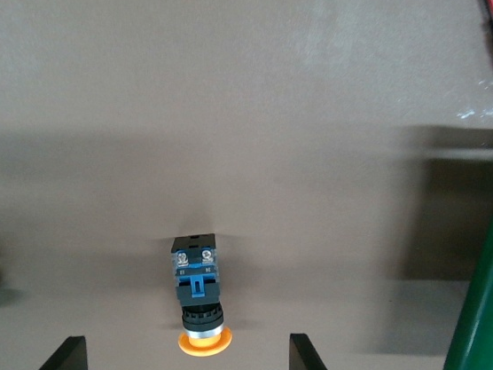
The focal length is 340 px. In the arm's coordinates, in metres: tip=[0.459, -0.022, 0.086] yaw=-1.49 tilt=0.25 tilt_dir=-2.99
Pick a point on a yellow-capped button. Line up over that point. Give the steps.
Yellow-capped button: pixel (198, 295)
Where the gripper would land: (194, 276)
Error right in the image ≈ 0.003 m
Error up in the image ≈ -0.013 m
Image right, in the arm's axes = (cos(yaw), sin(yaw)) = (cos(-1.49), sin(-1.49)) = (0.081, -0.997)
Image up, in the arm's axes = (-sin(yaw), cos(yaw)) = (0.997, 0.081)
Move = error right × image right + error up × image up = 0.003 × (0.081, -0.997) + (-0.013) × (0.997, 0.081) = (-0.013, -0.004) m
Goal = tip + move = (0.459, -0.022) + (-0.013, -0.004) = (0.446, -0.026) m
Distance to move = √((-0.013)² + (-0.004)²) = 0.014 m
Lined up to begin with (within 0.02 m)? 0.014 < 0.02, so yes
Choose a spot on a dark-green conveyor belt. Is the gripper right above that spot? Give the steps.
Dark-green conveyor belt: pixel (468, 350)
Where the gripper would land: (194, 276)
Error right in the image ≈ 0.170 m
Error up in the image ≈ -0.042 m
Image right, in the arm's axes = (cos(yaw), sin(yaw)) = (cos(-1.49), sin(-1.49)) = (0.081, -0.997)
Image up, in the arm's axes = (-sin(yaw), cos(yaw)) = (0.997, 0.081)
Move = error right × image right + error up × image up = 0.170 × (0.081, -0.997) + (-0.042) × (0.997, 0.081) = (-0.028, -0.173) m
Goal = tip + move = (0.459, -0.022) + (-0.028, -0.173) = (0.431, -0.195) m
Distance to move = √((-0.028)² + (-0.173)²) = 0.175 m
Lined up (within 0.02 m)? 0.175 ≥ 0.02, so no
